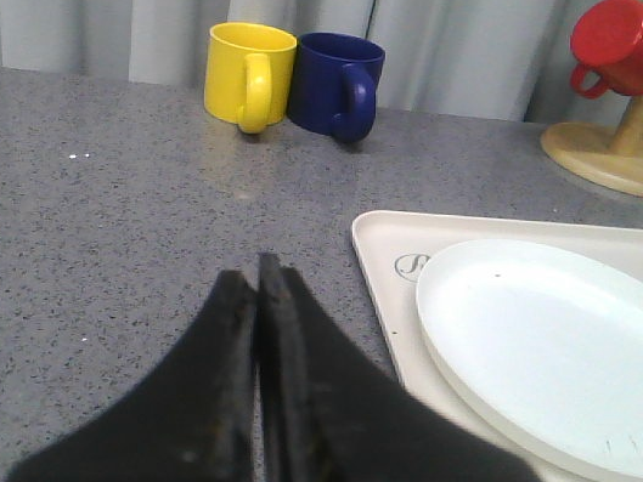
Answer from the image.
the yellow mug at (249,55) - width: 3 inches
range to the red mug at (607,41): 21 inches
